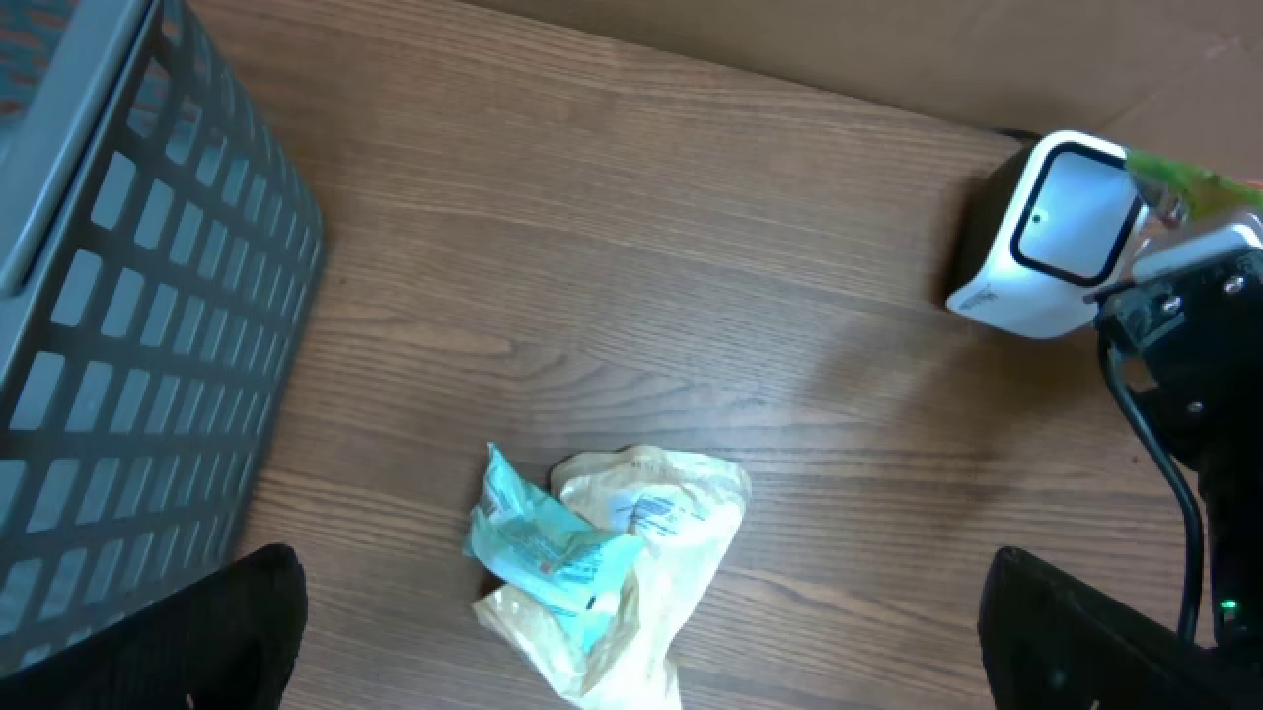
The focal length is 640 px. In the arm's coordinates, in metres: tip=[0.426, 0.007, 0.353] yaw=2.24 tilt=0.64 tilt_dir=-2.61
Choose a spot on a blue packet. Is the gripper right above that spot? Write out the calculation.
Blue packet: pixel (567, 561)
Spot straight below the gripper: (579, 496)
Offset right in the image ~ -0.008 m
Offset up in the image ~ -0.036 m
Image right, in the arm's axes = (cos(yaw), sin(yaw)) = (cos(2.24), sin(2.24)) = (-0.620, 0.784)
Image up, in the arm's axes = (-sin(yaw), cos(yaw)) = (-0.784, -0.620)
Move = offset right * image right + offset up * image up = -0.008 * (-0.620, 0.784) + (-0.036) * (-0.784, -0.620) = (0.033, 0.016) m
Goal = tip + move = (0.426, 0.007) + (0.033, 0.016) = (0.459, 0.023) m
Distance to move = sqrt(0.033**2 + 0.016**2) = 0.037 m
Lined up (within 0.02 m)? 0.037 >= 0.02, so no
